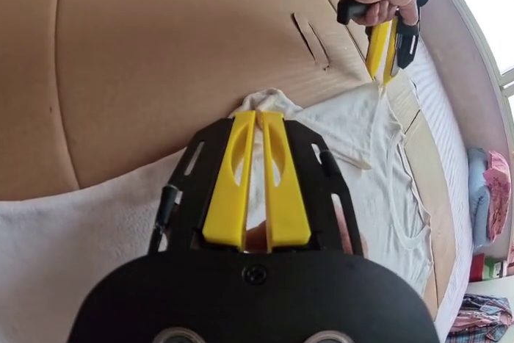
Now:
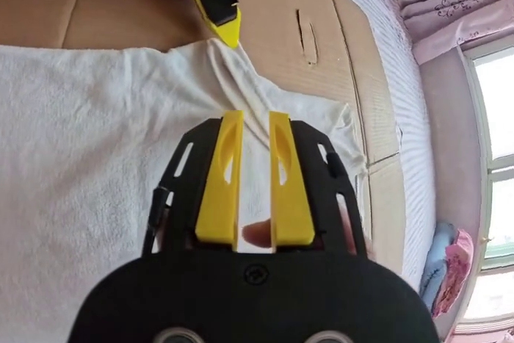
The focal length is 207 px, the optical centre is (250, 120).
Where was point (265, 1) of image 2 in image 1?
[265, 21]
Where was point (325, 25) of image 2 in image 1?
[322, 17]
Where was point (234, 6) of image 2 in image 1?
moved
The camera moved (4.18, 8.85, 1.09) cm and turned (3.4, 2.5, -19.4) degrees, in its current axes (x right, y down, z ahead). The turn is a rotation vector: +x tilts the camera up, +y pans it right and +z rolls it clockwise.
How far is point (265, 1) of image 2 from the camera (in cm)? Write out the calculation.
In image 1: (265, 21)
Lens distortion: too large to triangulate
Depth by eye ≈ 37.8 cm
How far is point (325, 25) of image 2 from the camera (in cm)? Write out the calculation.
In image 1: (322, 17)
Lens distortion: too large to triangulate
Depth by eye ≈ 51.4 cm
